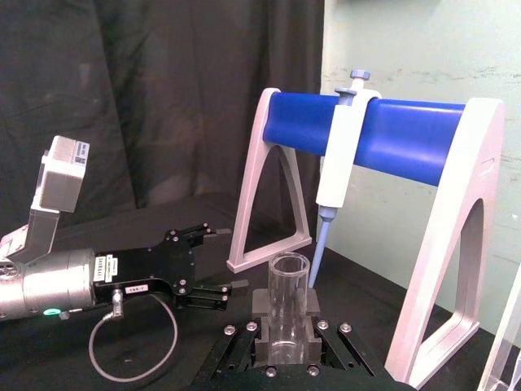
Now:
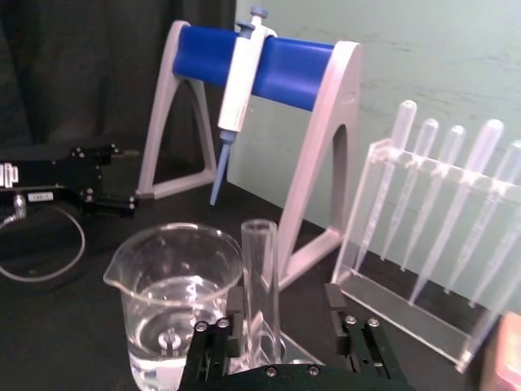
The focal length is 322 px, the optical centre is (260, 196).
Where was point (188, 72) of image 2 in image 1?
[280, 141]
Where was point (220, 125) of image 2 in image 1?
[318, 201]
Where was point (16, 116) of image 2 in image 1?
[123, 186]
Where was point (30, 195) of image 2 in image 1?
[127, 288]
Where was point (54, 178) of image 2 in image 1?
[150, 270]
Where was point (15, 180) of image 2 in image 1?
[115, 273]
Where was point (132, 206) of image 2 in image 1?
[225, 297]
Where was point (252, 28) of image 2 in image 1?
[354, 93]
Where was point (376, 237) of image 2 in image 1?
hidden
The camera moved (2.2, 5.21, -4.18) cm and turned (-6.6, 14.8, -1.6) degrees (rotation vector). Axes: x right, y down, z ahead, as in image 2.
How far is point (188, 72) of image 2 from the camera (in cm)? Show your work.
Match in image 1: (280, 141)
Lens distortion: small
Corrected for the turn = (280, 141) rotated by (6.6, -14.8, 1.6) degrees = (197, 100)
Disparity in y = 100 − 72 = 28 px
Pixels from centre = 100 − 196 = -96 px
Depth = (focal length × move down − pixels from centre × move ahead) ÷ disparity = (322 × 5.21 − (-96) × (-4.18)) ÷ 28 = (1677.62 − 401.28) ÷ 28 = 1276.34 ÷ 28 = 45.6 cm
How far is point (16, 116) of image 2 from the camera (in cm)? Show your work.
Match in image 1: (123, 186)
Lens distortion: small
Corrected for the turn = (123, 186) rotated by (6.6, -14.8, 1.6) degrees = (8, 138)
Disparity in y = 138 − 116 = 22 px
Pixels from centre = 138 − 196 = -58 px
Depth = (focal length × move down − pixels from centre × move ahead) ÷ disparity = (322 × 5.21 − (-58) × (-4.18)) ÷ 22 = (1677.62 − 242.44) ÷ 22 = 1435.18 ÷ 22 = 65.2 cm
